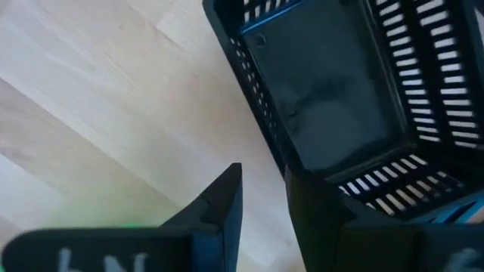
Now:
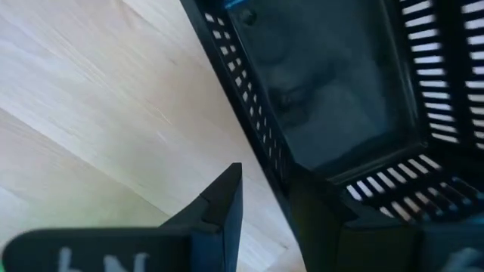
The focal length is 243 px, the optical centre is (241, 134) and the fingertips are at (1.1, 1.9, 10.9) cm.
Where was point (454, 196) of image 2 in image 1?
[439, 186]
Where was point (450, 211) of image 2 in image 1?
[435, 198]
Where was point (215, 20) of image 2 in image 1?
[235, 42]
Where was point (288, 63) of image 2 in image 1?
[294, 78]
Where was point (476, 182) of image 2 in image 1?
[458, 175]
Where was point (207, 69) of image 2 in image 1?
[225, 82]
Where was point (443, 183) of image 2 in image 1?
[429, 176]
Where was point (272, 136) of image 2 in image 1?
[281, 136]
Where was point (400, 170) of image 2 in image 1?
[393, 167]
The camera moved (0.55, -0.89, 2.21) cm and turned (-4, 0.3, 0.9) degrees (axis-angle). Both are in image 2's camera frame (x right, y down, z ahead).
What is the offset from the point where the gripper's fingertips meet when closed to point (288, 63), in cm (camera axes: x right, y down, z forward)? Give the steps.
In image 1: (294, 78)
Lens distortion: small
With the camera's turn undone = (294, 78) rotated by (4, -0.3, -0.9) degrees = (293, 59)
Parallax in x = 293 - 288 = 5 px, too small to triangulate
Depth by eye: about 13.5 cm
Right of the camera = (x - centre x) * depth / focal length = (288 - 241) * 13.5 / 243 = 2.6 cm
Down from the camera = (y - centre y) * depth / focal length = (63 - 134) * 13.5 / 243 = -3.9 cm
From the fingertips = (right, down, depth) - fingertips = (2.6, -3.9, 13.5) - (1.1, 1.9, 10.9) = (1.5, -5.8, 2.6) cm
Between the fingers? no
